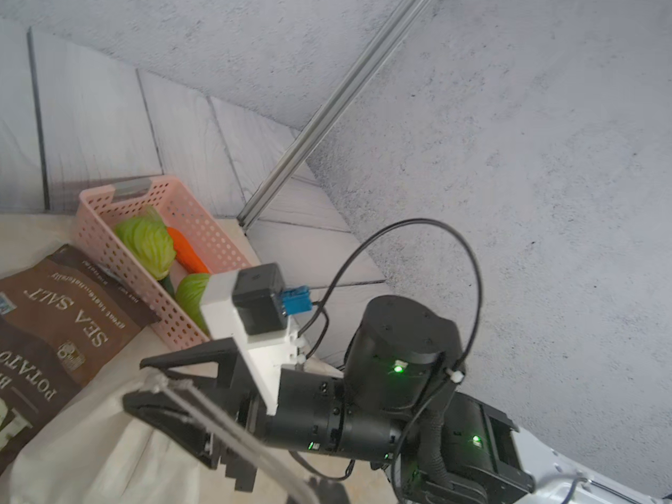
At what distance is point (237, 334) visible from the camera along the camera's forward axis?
195mm

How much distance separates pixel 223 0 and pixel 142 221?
40.5cm

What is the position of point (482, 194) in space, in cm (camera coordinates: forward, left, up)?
(75.7, -28.9, 10.3)

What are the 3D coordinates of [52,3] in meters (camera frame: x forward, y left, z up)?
(0.524, 0.417, 0.339)

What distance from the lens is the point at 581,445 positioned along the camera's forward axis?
0.679 meters

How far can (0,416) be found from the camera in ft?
1.023

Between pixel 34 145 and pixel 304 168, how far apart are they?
1.692ft

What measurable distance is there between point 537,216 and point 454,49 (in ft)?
1.161

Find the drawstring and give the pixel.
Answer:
(225, 430)

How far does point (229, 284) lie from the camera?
0.198 m

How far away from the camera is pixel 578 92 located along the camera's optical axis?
2.238 feet

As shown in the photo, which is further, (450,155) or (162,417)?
(450,155)

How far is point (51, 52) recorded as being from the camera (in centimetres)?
52.5

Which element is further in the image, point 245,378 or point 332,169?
point 332,169

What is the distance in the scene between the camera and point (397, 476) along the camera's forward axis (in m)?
0.251

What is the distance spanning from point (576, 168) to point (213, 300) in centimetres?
70.9

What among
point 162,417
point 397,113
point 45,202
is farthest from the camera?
point 397,113

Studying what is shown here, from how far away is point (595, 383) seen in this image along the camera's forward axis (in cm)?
66.3
